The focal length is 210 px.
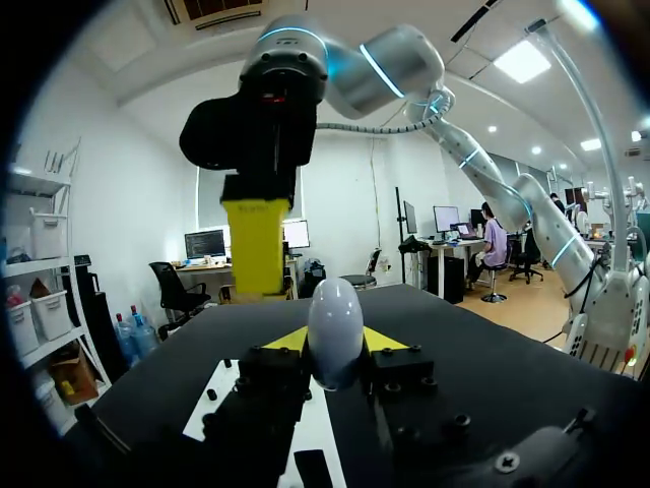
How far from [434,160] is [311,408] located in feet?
11.654

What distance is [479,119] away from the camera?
6.915ft

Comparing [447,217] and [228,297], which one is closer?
[228,297]

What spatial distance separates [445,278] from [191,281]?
329.5 cm

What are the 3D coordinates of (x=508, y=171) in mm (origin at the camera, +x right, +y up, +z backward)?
(3763, 1669, -3286)

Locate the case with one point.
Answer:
(335, 314)

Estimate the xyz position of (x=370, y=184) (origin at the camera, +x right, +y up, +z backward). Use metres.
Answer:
(0.504, 0.913, -2.953)

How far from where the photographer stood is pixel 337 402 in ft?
0.652

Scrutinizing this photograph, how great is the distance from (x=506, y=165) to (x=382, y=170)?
10.185 feet

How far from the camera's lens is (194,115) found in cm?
11.5

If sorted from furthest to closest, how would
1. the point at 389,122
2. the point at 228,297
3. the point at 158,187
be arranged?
the point at 389,122, the point at 158,187, the point at 228,297

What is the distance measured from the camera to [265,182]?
0.248 feet

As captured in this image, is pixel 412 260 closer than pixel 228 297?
No

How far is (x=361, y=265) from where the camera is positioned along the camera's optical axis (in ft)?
9.690

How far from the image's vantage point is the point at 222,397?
190 mm

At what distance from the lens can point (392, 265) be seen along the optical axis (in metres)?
3.020

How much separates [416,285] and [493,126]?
275.1cm

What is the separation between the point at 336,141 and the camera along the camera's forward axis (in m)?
2.872
